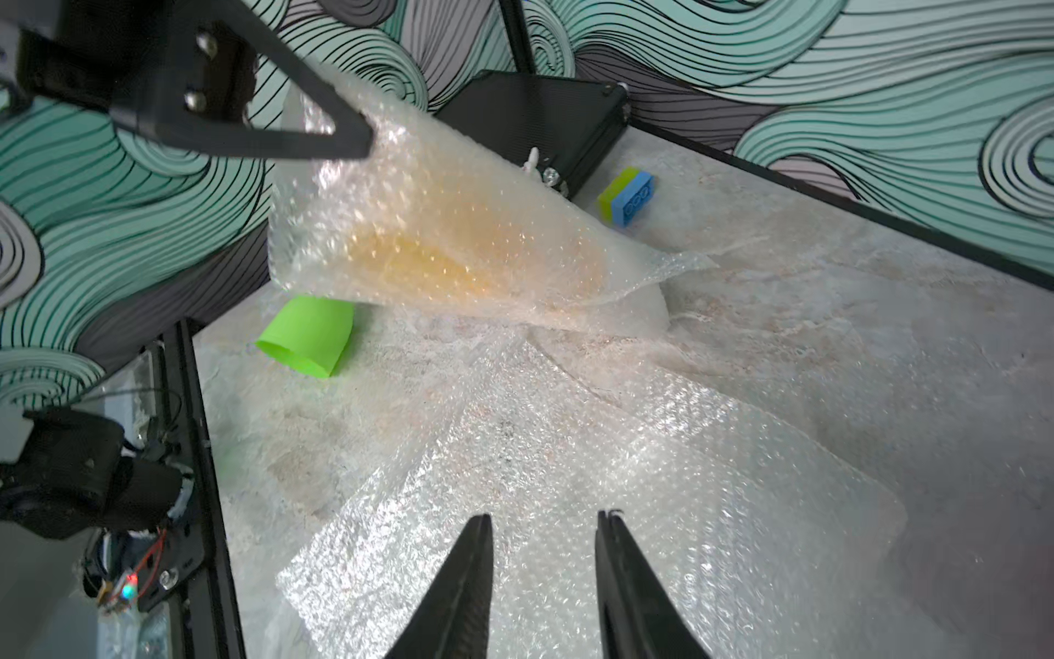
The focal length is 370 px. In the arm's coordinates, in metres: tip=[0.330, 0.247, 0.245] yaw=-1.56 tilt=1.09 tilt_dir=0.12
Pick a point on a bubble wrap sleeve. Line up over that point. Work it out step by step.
Bubble wrap sleeve: at (433, 228)
Going straight down, the gripper lands at: (600, 585)
Gap right in the picture ≈ -0.060 m
Gap up in the picture ≈ 0.143 m
Picture right, in the arm's axes = (cos(yaw), sin(yaw)) = (cos(-1.56), sin(-1.56)) = (0.011, -1.000)
Picture up, in the arm's axes = (-sin(yaw), cos(yaw)) = (1.000, 0.011)
Move = gap right * picture right + gap up * picture up = -0.060 * (0.011, -1.000) + 0.143 * (1.000, 0.011) = (0.142, 0.062) m
Goal = tip + move = (0.330, 0.247) + (0.142, 0.062) = (0.472, 0.309) m
Length of the move = sqrt(0.142^2 + 0.062^2) = 0.155 m
Lined up before moving (within 0.02 m)? 0.155 >= 0.02, so no
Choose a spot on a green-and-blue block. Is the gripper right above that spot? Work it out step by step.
Green-and-blue block: at (627, 197)
Going straight down, the gripper lands at: (600, 585)
Gap right in the picture ≈ 0.072 m
Gap up in the picture ≈ 0.386 m
Picture right, in the arm's axes = (cos(yaw), sin(yaw)) = (cos(-1.56), sin(-1.56)) = (0.011, -1.000)
Picture up, in the arm's axes = (-sin(yaw), cos(yaw)) = (1.000, 0.011)
Move = gap right * picture right + gap up * picture up = 0.072 * (0.011, -1.000) + 0.386 * (1.000, 0.011) = (0.387, -0.068) m
Goal = tip + move = (0.330, 0.247) + (0.387, -0.068) = (0.717, 0.179) m
Length of the move = sqrt(0.387^2 + (-0.068)^2) = 0.393 m
Lined up (within 0.02 m)? 0.393 >= 0.02, so no
